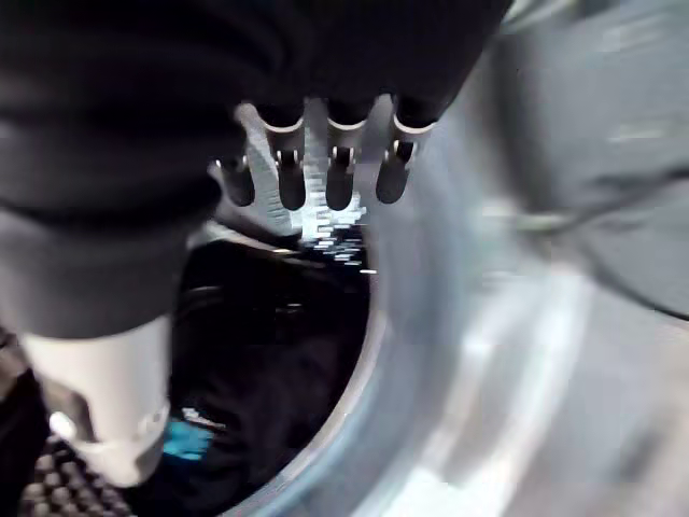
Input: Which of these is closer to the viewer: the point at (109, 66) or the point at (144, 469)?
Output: The point at (109, 66)
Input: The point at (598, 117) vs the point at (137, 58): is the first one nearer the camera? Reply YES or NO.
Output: NO
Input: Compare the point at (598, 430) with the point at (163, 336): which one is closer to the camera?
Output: The point at (163, 336)
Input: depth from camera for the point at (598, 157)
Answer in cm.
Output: 7.5 cm
